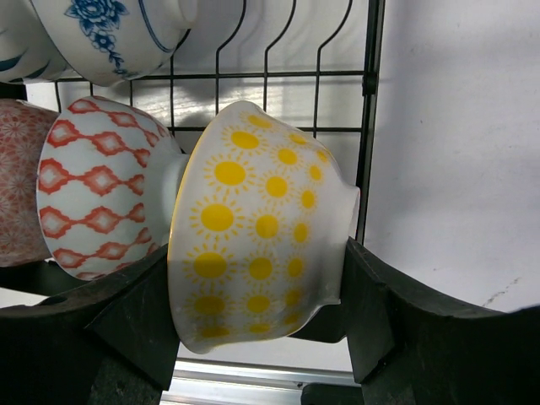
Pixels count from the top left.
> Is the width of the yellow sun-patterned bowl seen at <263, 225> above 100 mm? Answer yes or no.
No.
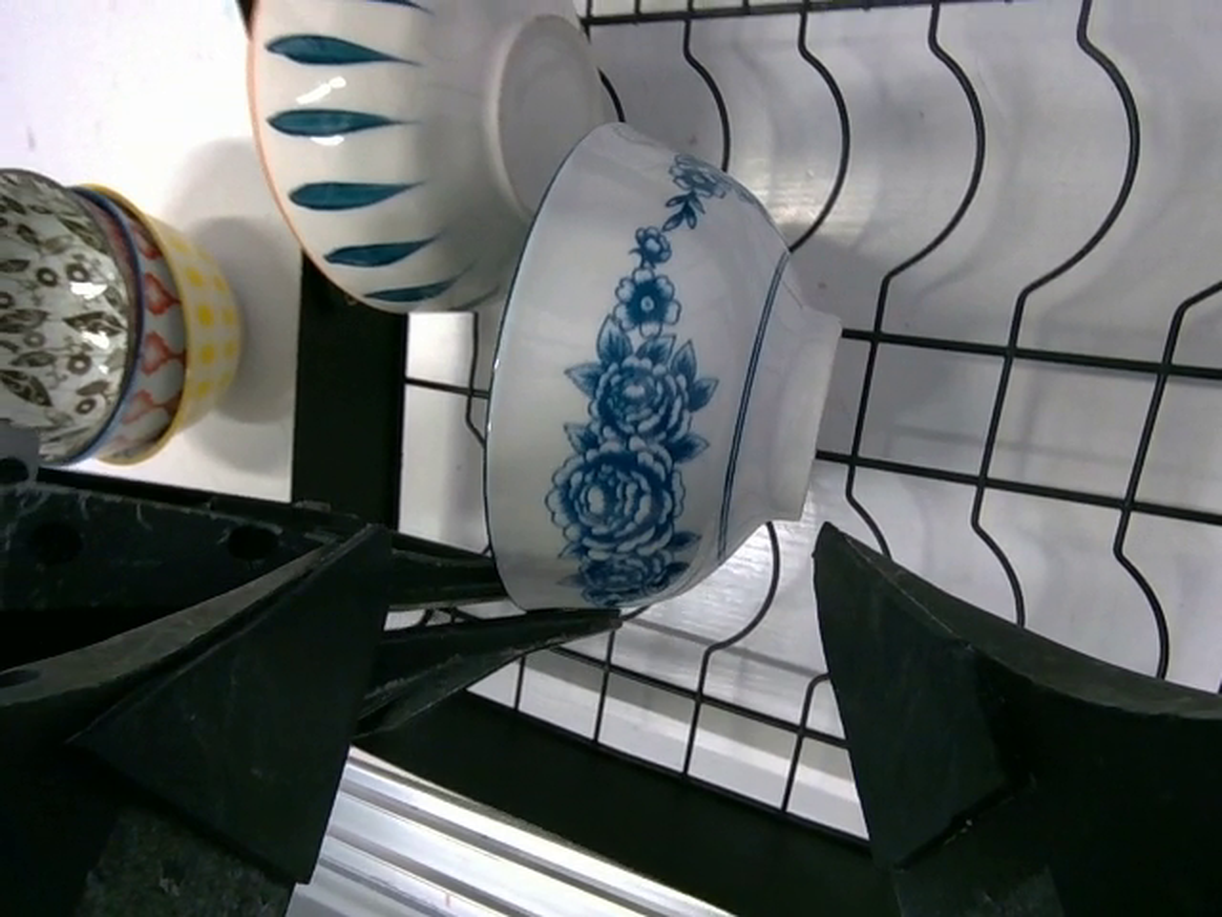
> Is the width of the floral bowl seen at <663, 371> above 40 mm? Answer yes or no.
Yes.
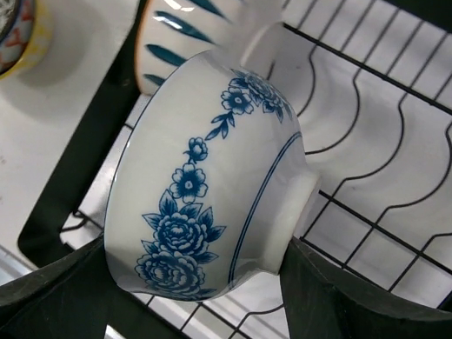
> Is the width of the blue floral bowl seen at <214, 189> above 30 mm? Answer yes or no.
Yes.
